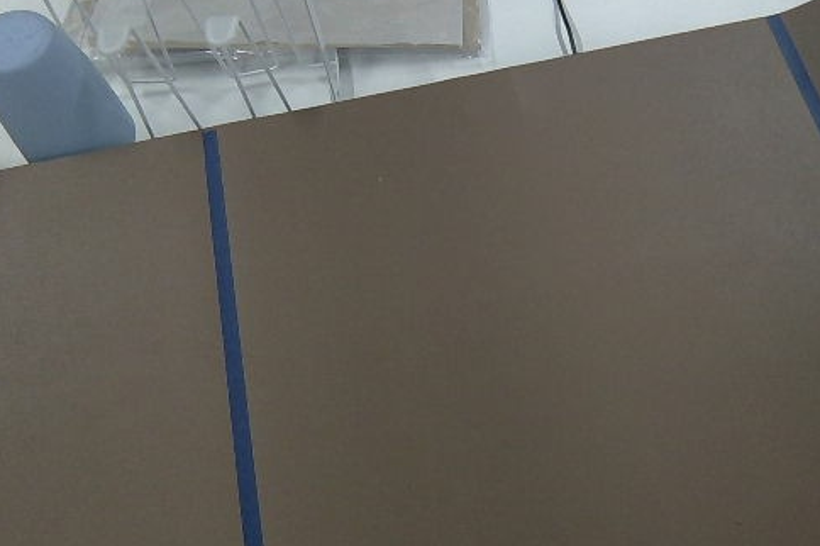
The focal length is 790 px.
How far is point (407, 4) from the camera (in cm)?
68.9
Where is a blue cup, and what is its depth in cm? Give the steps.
Pixel: (46, 90)
Endpoints: (0, 123), (88, 61)
Apparent size = sqrt((88 - 0)^2 + (123 - 61)^2) = 108 px
True size ≈ 6.9 cm
Depth = focal length * true size / apparent size = 790 * 6.9 / 108 = 50.5 cm
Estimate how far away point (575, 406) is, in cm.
45.7
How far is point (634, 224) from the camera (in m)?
0.501
